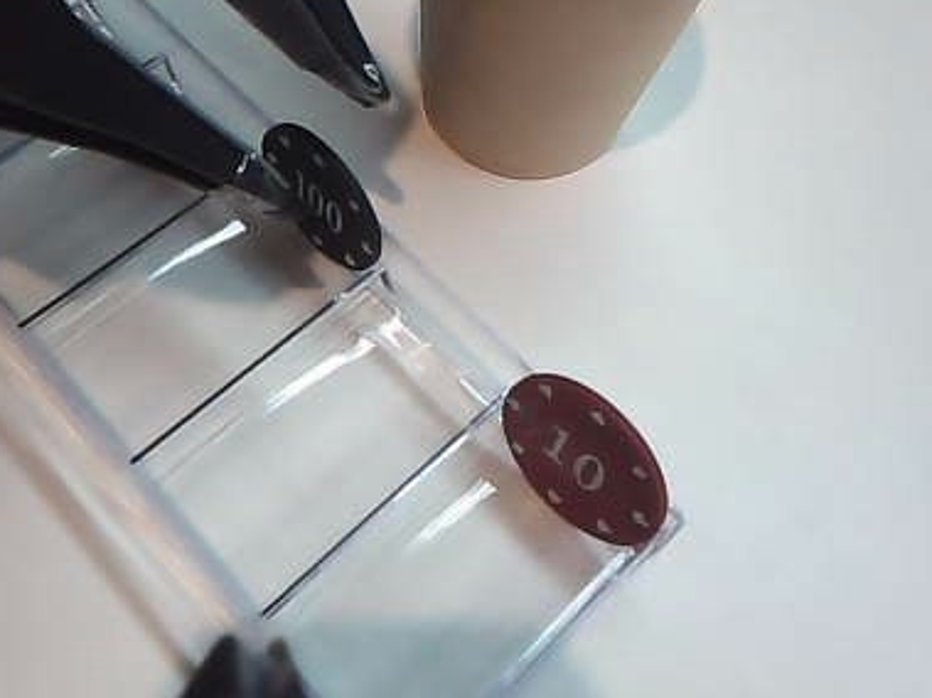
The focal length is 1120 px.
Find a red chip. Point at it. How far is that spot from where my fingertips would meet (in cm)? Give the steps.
Where the fingertips would meet: at (251, 640), depth ≈ 9.6 cm
Red chip: at (584, 455), depth ≈ 21.8 cm
Forward = object depth - fingertip depth = 21.8 - 9.6 = 12.2 cm
Right of the fingertips ≈ 5.3 cm
Down from the fingertips ≈ 1.2 cm
Straight-line distance = √(forward² + right² + down²) = √(12.2² + 5.3² + 1.2²) = 13.4 cm
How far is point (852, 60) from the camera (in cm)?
30.4
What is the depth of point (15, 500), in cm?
23.4
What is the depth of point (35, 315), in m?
0.254
